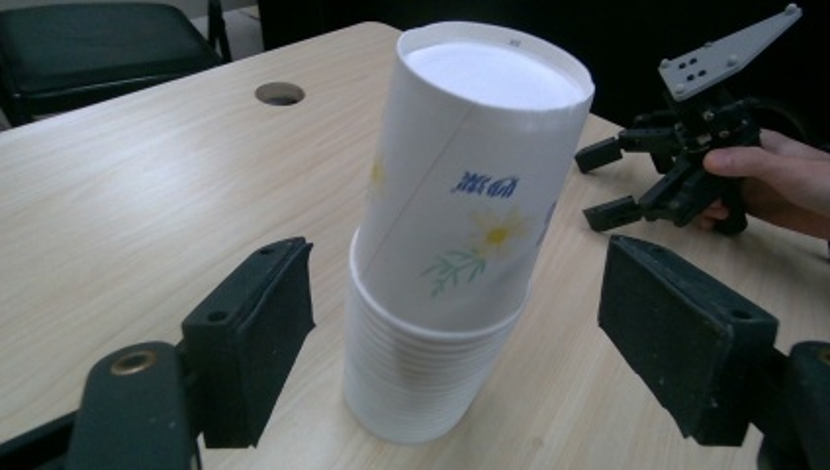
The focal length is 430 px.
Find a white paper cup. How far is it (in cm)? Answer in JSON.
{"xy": [415, 367], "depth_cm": 16.1}
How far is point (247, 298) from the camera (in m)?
0.074
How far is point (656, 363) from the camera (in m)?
0.079
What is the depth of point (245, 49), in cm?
149.2
